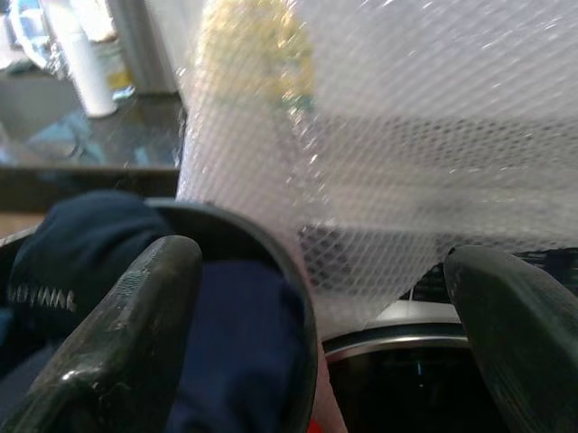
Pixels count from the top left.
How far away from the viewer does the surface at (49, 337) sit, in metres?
0.231 metres

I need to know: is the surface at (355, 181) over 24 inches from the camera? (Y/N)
N

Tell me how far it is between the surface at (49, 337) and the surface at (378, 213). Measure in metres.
0.248 metres

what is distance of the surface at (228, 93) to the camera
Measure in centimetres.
25.5 centimetres

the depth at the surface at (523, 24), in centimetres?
20.2 centimetres

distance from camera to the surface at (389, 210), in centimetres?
29.9 centimetres

